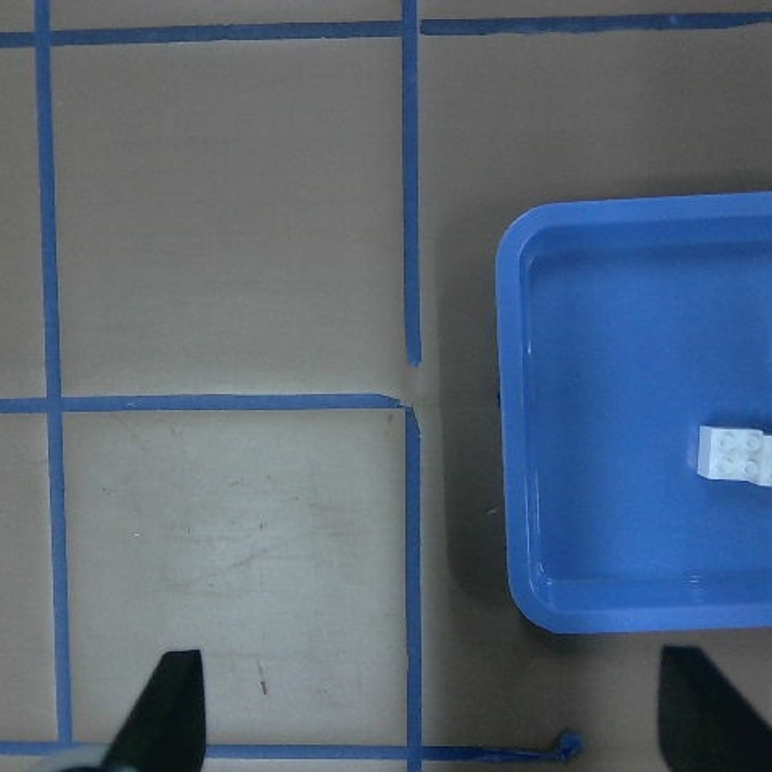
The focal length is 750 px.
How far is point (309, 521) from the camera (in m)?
0.50
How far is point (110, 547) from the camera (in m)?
0.51
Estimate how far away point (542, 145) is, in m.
0.48
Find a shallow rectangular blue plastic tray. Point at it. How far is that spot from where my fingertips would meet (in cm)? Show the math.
Where the fingertips would meet: pixel (435, 656), depth ≈ 16.0 cm
Shallow rectangular blue plastic tray: pixel (657, 317), depth ≈ 48.2 cm
Ahead = object depth - fingertip depth = 48.2 - 16.0 = 32.2 cm
Right of the fingertips ≈ 16.8 cm
Down from the fingertips ≈ -10.4 cm
Straight-line distance = √(ahead² + right² + down²) = √(32.2² + 16.8² + (-10.4)²) = 37.8 cm
